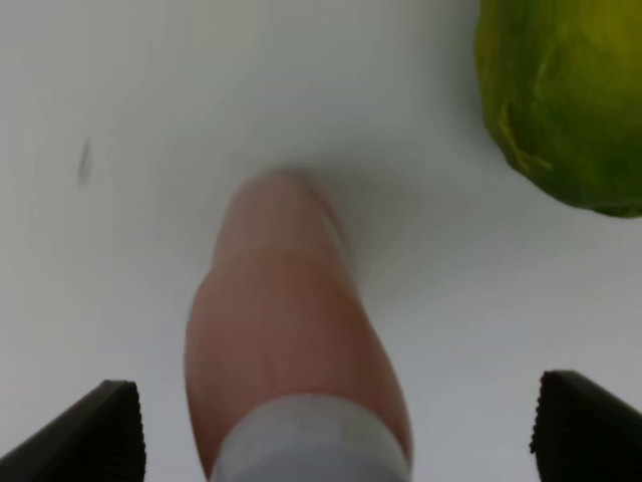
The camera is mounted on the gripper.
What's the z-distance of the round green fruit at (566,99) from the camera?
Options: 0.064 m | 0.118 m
0.118 m
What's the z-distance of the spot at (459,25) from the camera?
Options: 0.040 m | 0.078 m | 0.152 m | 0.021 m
0.152 m
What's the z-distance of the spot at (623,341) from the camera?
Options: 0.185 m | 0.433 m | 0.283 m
0.185 m
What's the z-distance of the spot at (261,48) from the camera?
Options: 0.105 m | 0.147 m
0.147 m
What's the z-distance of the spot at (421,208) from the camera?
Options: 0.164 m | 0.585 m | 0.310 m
0.164 m
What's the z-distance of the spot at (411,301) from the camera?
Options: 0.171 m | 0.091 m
0.171 m
